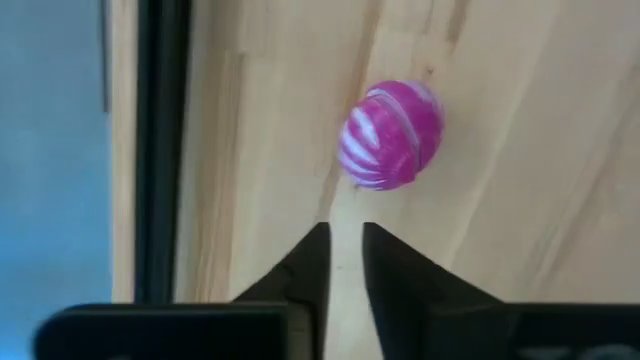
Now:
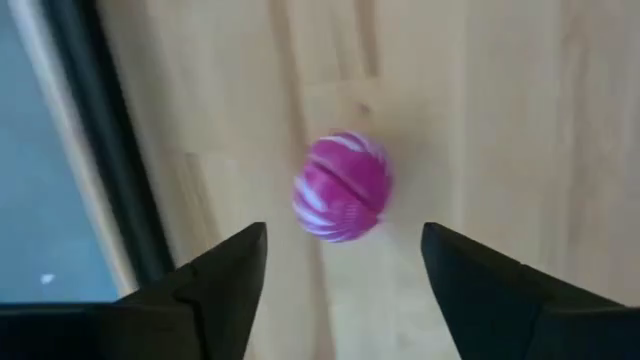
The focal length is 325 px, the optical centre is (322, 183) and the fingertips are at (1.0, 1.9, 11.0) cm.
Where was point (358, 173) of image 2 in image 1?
[420, 123]
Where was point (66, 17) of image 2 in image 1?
out of view
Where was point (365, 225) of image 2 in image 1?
[404, 178]
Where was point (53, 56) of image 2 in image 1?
out of view
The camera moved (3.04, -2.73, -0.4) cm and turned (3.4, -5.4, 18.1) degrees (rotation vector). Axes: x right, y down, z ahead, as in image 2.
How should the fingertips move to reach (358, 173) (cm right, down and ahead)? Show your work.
Match in image 1: (420, 123)
Lens distortion: small
Corrected for the turn = (420, 123) rotated by (-3.4, 5.4, -18.1) degrees = (431, 108)
Disparity in x = 431 - 358 = 73 px
Pixels from centre = 431 - 322 = 109 px
Depth = (focal length · move right - pixels from centre · move ahead) / disparity = (325 · 3.04 - 109 · (-0.4)) / 73 = (988 - (-43.6)) / 73 = 1031.6 / 73 = 14.1 cm
Right of the camera = (x - centre x) · depth / focal length = (358 - 322) · 14.1 / 325 = 1.6 cm
Down from the camera = (y - centre y) · depth / focal length = (173 - 183) · 14.1 / 325 = -0.4 cm
From the fingertips = (right, down, depth) - fingertips = (1.6, -0.4, 14.1) - (1.0, 1.9, 11.0) = (0.6, -2.3, 3.1) cm
Between the fingers? no
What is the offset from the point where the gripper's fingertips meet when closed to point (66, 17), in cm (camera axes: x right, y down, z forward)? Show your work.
Match in image 1: out of view, so can't triangulate
Depth by eye ≈ 15.2 cm
Right of the camera ≈ -12.2 cm
Down from the camera ≈ -7.9 cm
From the fingertips = (right, down, depth) - fingertips = (-12.2, -7.9, 15.2) - (1.0, 1.9, 11.0) = (-13.2, -9.8, 4.2) cm
Between the fingers? no
